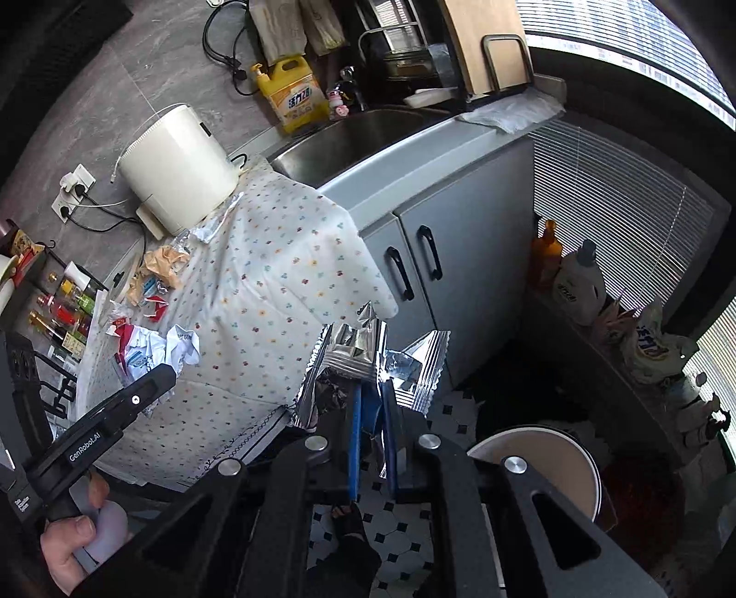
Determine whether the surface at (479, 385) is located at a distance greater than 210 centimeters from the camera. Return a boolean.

False

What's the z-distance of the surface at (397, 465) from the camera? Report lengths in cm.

6.8 centimeters.

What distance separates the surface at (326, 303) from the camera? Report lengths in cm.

37.8 centimeters from the camera.

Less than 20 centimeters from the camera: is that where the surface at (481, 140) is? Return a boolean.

False

